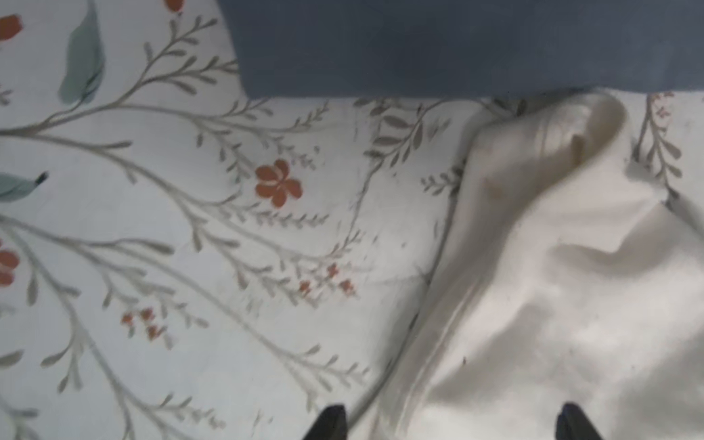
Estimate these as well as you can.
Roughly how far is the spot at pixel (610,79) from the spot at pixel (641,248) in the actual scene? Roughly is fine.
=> 5 centimeters
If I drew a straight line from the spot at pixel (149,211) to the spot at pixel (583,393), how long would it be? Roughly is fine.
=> 15 centimeters
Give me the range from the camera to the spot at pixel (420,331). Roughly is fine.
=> 15 centimeters
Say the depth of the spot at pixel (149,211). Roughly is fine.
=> 16 centimeters
